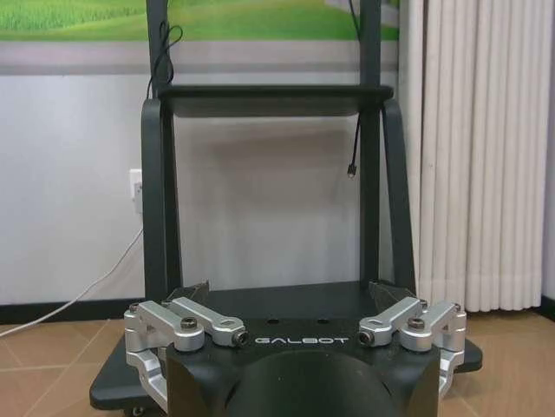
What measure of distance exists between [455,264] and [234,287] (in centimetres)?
61.2

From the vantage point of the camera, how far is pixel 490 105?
33.39 inches

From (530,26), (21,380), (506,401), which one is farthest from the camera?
(530,26)

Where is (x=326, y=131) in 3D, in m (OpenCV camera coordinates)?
(0.151, -0.228, 0.967)

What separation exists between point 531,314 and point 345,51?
35.47 inches

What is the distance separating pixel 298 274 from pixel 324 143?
391 millimetres

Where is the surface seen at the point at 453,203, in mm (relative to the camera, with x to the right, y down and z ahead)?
(464, -20, 869)

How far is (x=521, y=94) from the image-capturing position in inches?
33.43

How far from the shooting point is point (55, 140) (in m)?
0.908

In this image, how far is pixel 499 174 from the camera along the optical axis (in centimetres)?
87.0

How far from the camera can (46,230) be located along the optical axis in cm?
93.8

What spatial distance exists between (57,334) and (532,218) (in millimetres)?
1305

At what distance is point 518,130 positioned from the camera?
0.859m

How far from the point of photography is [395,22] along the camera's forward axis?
935 millimetres

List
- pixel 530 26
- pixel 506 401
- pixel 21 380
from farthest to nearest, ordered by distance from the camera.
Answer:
1. pixel 530 26
2. pixel 21 380
3. pixel 506 401

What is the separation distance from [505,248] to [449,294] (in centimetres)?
19.5

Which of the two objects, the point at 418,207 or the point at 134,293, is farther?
the point at 134,293

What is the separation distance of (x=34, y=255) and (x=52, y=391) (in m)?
0.431

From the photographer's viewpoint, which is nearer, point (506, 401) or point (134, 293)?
point (506, 401)

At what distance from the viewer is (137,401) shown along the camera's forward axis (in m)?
0.530

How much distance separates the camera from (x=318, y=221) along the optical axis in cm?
100.1

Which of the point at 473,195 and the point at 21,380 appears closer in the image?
the point at 21,380

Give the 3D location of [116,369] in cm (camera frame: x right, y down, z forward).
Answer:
(-27.7, 27.9, 59.2)
